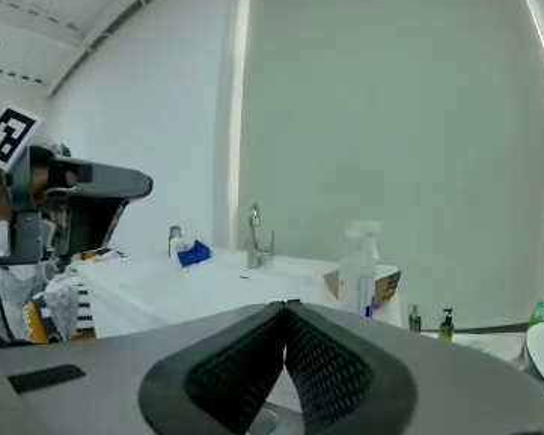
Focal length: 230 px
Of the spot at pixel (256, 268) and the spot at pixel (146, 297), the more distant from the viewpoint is the spot at pixel (256, 268).
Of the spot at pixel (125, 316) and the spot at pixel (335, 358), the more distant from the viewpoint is the spot at pixel (125, 316).
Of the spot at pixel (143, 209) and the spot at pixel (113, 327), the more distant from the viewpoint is the spot at pixel (143, 209).
